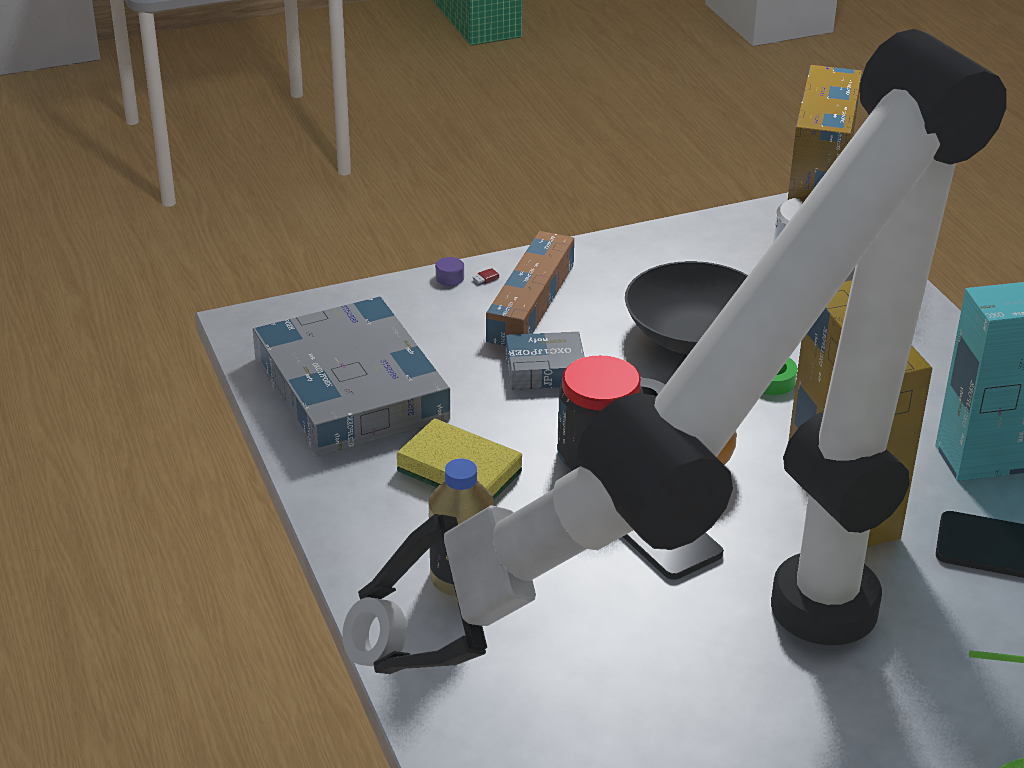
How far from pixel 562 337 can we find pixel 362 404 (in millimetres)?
262

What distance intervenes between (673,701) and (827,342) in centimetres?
38.9

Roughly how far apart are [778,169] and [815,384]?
213.2 cm

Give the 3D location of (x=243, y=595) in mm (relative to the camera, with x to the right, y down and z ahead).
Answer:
(-415, 327, 2749)

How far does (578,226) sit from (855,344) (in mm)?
2178

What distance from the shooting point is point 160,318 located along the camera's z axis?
132.17 inches

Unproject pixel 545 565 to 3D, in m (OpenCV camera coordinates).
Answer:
(0.024, 0.132, 1.290)

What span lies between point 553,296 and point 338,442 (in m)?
0.371

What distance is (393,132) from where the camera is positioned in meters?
3.955

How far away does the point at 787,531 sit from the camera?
5.830ft

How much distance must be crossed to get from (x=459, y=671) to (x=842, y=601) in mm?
359

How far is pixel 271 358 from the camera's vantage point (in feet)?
6.351

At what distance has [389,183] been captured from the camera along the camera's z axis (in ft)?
12.379

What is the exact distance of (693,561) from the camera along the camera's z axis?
172.8cm

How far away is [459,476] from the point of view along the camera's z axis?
1.634m

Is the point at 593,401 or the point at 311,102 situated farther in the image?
the point at 311,102

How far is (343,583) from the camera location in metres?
1.710

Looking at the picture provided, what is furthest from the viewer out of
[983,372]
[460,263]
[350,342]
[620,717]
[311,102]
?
[311,102]

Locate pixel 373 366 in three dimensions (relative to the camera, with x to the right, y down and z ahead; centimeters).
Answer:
(-15.0, -1.9, 192.5)

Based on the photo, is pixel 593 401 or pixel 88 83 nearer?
pixel 593 401

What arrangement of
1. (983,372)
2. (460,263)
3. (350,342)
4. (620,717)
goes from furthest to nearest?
(460,263), (350,342), (983,372), (620,717)

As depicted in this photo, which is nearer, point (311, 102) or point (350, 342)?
point (350, 342)

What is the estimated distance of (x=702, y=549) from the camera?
1.742 m
